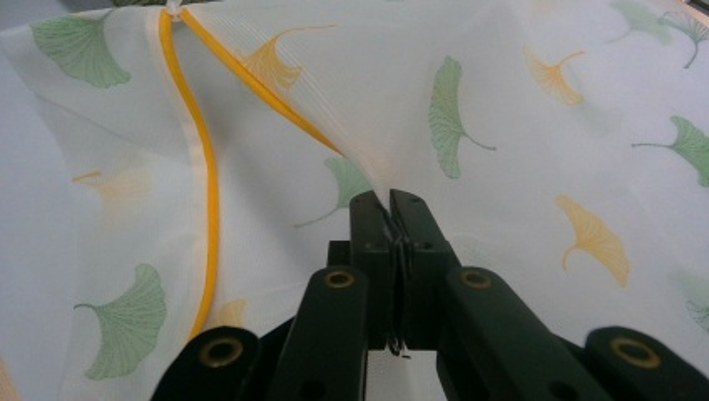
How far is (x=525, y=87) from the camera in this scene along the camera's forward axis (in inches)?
10.15

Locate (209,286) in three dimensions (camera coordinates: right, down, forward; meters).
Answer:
(-0.078, 0.047, 0.197)

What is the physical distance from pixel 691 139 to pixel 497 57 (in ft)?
0.47

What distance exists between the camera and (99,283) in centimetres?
19.6

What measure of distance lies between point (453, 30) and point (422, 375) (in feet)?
0.78

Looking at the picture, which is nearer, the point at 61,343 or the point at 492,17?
the point at 61,343

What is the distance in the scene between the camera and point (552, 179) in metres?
0.23

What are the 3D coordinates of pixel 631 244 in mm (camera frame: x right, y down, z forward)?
(165, 27, 215)

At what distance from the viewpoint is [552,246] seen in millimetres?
214

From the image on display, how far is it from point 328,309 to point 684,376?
0.05 m

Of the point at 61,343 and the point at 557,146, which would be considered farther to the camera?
the point at 557,146

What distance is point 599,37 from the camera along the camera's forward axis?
0.28 meters

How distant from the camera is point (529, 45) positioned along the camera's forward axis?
0.27 meters

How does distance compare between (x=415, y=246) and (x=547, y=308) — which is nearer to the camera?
(x=415, y=246)

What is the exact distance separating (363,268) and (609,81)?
0.28 m

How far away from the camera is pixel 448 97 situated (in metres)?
0.25

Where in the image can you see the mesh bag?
[469, 126]

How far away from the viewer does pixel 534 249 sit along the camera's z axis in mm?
213

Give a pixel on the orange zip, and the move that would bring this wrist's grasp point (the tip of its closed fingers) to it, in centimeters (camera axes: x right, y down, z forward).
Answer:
(211, 169), offset (-9.8, -2.6, 11.5)
